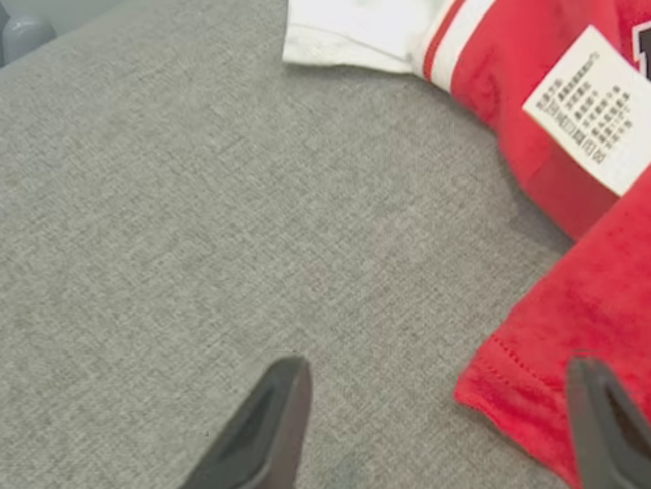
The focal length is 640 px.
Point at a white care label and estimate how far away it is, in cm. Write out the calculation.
Position in the image: (596, 104)
Edge pixels: (570, 153), (637, 71)
Size in pixels = √((637 - 570)² + (153 - 71)²) = 106 px
True size ≈ 2.5 cm
Distance from the camera = focal length × true size / size in pixels = 640 × 2.5 / 106 = 15.1 cm
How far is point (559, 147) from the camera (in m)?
0.164
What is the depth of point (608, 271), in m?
0.145
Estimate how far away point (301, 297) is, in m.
0.176
